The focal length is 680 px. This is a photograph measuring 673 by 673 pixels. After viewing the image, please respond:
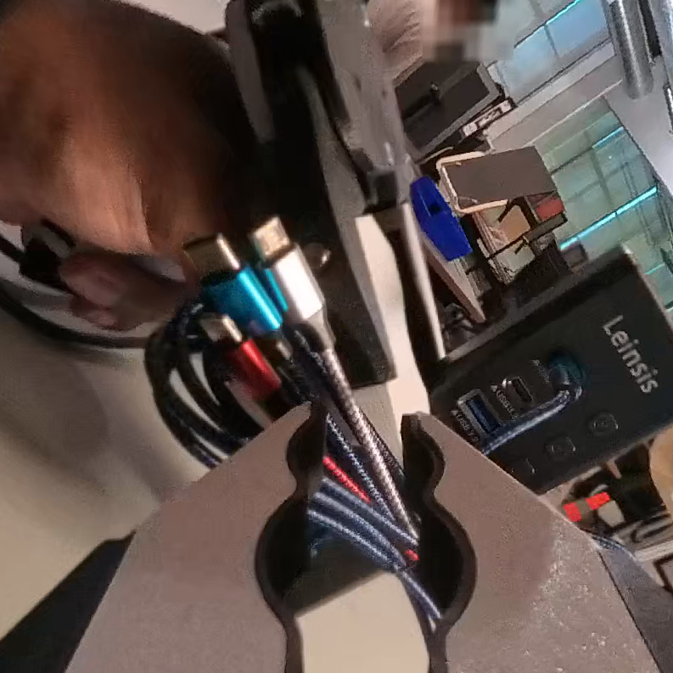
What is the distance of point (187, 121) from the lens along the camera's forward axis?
0.181 m

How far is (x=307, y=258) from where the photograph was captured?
167 mm

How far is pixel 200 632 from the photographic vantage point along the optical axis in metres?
0.077

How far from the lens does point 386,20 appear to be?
1.887 metres

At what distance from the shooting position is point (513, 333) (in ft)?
0.655
